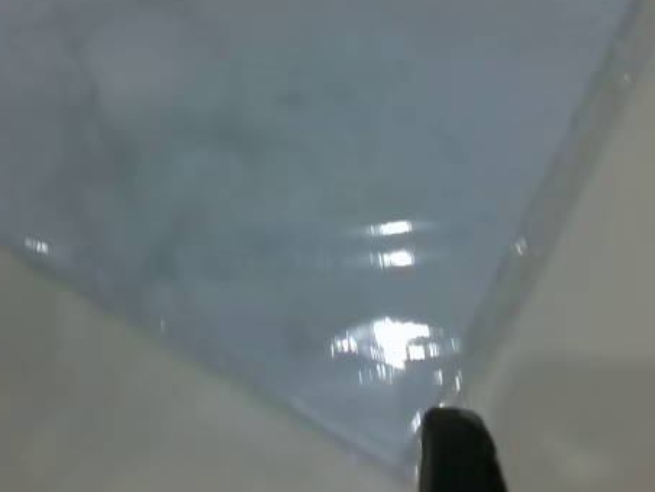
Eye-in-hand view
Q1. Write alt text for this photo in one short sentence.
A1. A blurry close-up of a shiny, bluish-grey plastic bag on a pale surface, with a dark gripper tip at its corner.

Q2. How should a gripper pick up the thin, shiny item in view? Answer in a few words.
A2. Pinch it gently by an edge.

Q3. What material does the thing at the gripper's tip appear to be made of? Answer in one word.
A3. Plastic

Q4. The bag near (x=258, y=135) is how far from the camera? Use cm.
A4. 35.2 centimetres

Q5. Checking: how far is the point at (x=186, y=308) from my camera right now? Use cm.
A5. 34.3 centimetres

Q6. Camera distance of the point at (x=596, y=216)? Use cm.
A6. 32.8 centimetres

